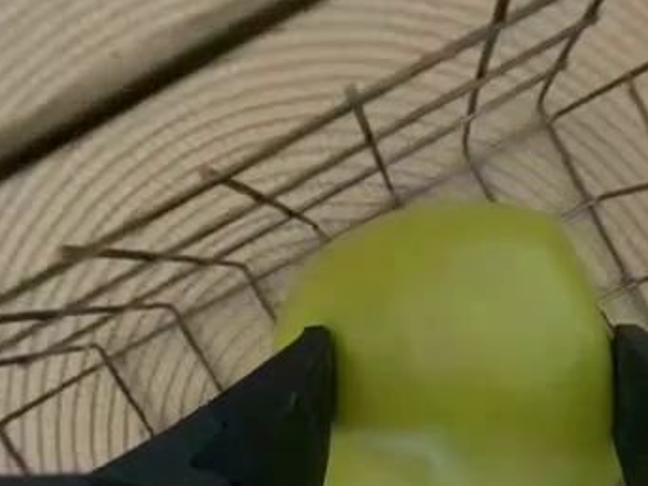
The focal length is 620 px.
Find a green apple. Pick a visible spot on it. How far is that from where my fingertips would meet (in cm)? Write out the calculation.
Where the fingertips would meet: pixel (462, 355), depth ≈ 10.9 cm
Green apple: pixel (473, 462), depth ≈ 9.9 cm
Ahead = object depth - fingertip depth = 9.9 - 10.9 = -1.0 cm
Right of the fingertips ≈ 0.1 cm
Down from the fingertips ≈ 1.6 cm
Distance = √(ahead² + right² + down²) = √((-1.0)² + 0.1² + 1.6²) = 1.9 cm
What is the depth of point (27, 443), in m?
0.196
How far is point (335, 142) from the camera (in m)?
0.191
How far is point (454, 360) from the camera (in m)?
0.099
